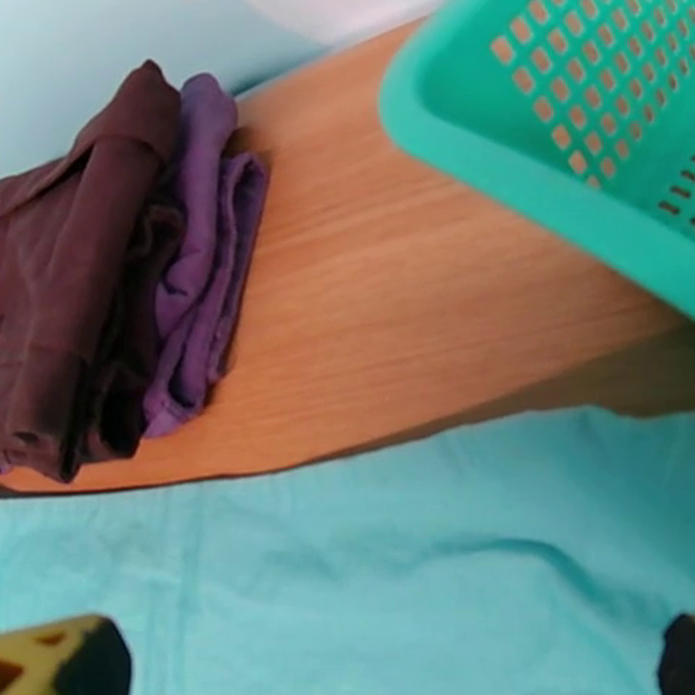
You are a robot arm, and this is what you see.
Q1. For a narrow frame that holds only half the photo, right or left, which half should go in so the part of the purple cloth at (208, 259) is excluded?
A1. right

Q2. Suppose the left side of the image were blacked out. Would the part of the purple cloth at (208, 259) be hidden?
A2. yes

